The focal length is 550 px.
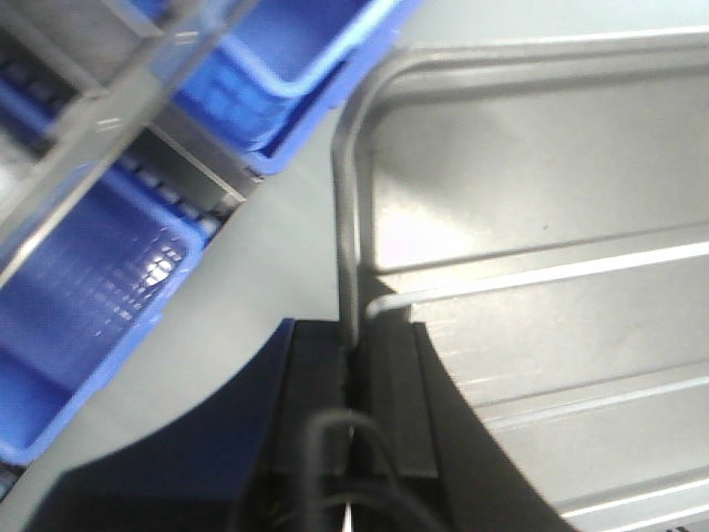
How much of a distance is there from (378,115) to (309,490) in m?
0.086

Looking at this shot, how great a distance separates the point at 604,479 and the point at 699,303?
0.071 metres

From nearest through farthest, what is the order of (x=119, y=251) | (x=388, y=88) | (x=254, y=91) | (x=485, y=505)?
(x=485, y=505) < (x=388, y=88) < (x=254, y=91) < (x=119, y=251)

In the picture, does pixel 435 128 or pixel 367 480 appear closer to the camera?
pixel 367 480

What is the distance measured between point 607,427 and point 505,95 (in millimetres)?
119

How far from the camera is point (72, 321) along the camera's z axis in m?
0.824

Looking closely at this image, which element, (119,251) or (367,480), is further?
(119,251)

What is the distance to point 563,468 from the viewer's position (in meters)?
0.191

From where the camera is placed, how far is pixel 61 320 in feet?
2.691

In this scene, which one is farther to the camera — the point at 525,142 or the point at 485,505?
the point at 525,142

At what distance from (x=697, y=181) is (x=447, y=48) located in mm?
91

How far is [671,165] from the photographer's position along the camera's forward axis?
0.156 metres

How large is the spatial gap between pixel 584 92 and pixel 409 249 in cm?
6.2

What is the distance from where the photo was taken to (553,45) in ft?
0.428

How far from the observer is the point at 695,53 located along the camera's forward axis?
0.144 metres

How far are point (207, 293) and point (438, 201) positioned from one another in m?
0.822

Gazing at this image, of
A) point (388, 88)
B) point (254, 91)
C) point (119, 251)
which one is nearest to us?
point (388, 88)

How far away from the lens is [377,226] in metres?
0.139

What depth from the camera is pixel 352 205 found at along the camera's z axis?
0.128m

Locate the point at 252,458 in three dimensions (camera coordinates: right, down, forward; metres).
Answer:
(-0.011, 0.027, 0.068)

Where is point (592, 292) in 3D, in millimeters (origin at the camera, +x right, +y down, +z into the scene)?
(74, 15, 163)

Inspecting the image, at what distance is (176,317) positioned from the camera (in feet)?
2.913

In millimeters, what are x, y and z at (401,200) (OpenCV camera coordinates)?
(15, -11, 139)
